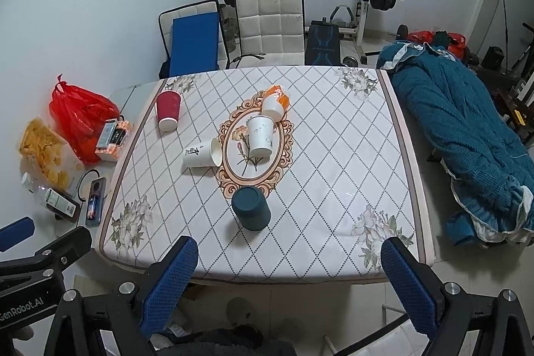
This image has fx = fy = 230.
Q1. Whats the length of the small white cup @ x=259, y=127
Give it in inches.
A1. approximately 4.2 inches

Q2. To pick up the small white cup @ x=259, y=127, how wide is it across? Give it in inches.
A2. approximately 2.3 inches

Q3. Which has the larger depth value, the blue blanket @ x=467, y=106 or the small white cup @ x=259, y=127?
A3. the blue blanket

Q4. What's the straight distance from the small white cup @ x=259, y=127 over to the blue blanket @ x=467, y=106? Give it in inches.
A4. approximately 54.4 inches

